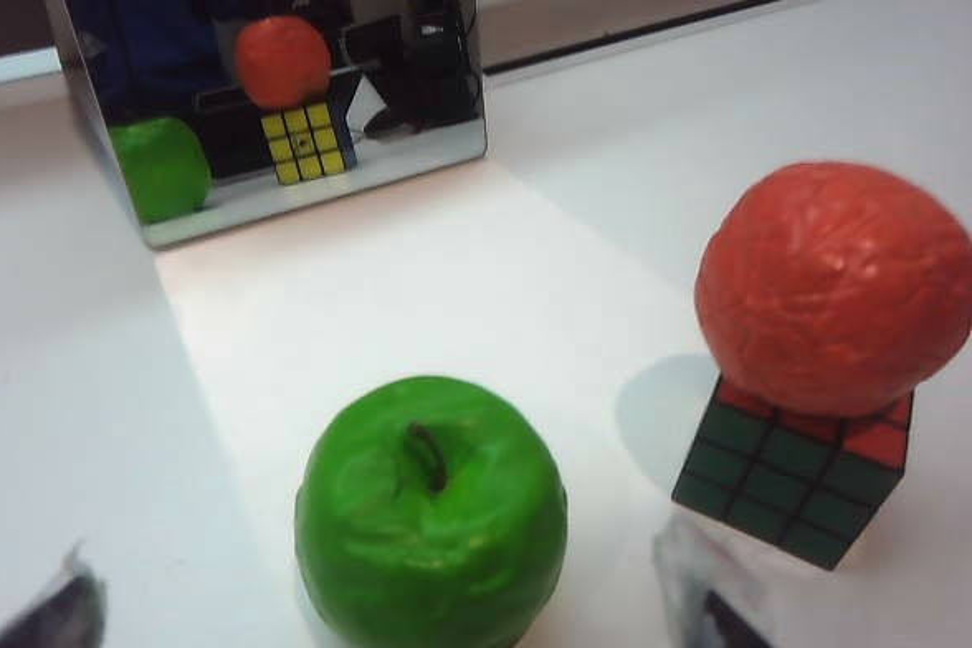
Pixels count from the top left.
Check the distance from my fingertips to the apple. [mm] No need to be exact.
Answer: Around 100 mm to the apple.
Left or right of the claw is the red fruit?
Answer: From what I can see, right.
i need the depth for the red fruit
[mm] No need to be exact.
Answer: I'd estimate 194 mm.
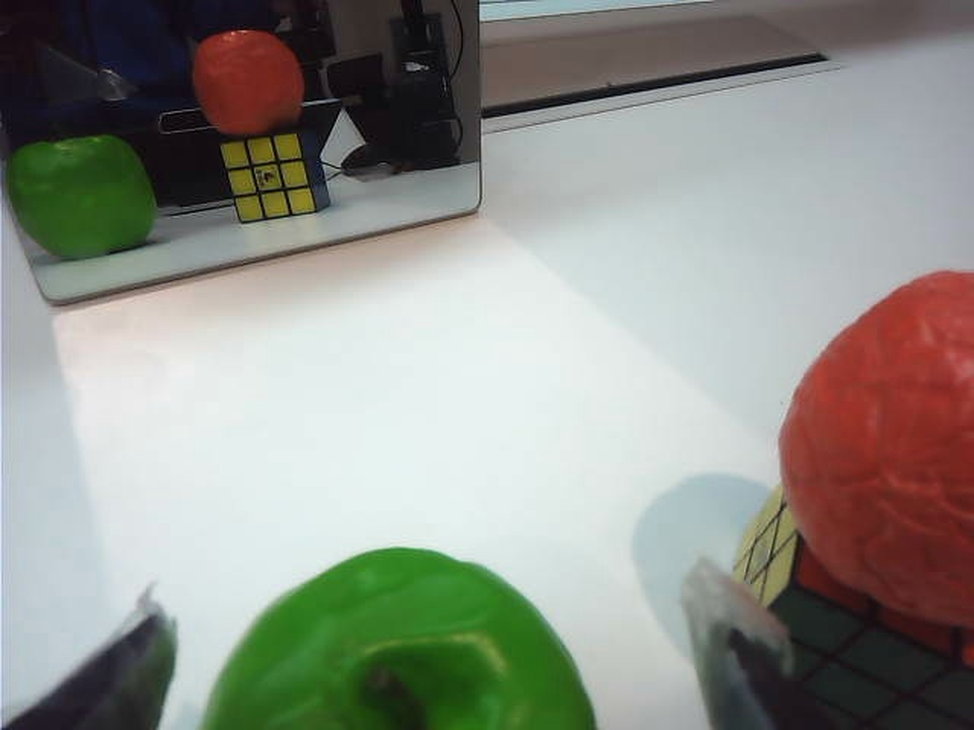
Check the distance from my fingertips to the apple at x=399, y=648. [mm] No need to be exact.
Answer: Around 33 mm to the apple at x=399, y=648.
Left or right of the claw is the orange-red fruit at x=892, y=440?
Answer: From what I can see, right.
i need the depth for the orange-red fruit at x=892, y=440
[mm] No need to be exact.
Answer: I'd estimate 130 mm.
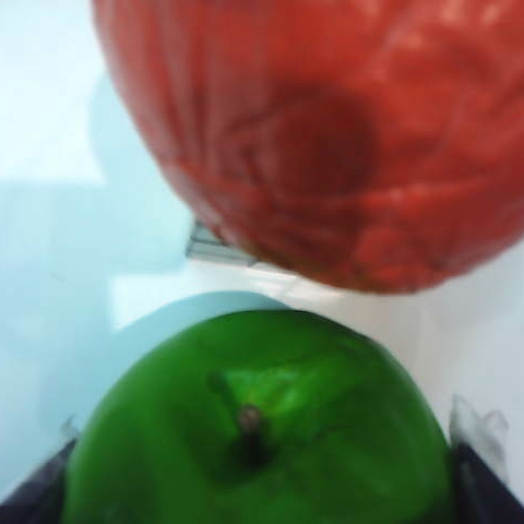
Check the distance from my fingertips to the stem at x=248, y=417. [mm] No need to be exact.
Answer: Around 10 mm to the stem at x=248, y=417.
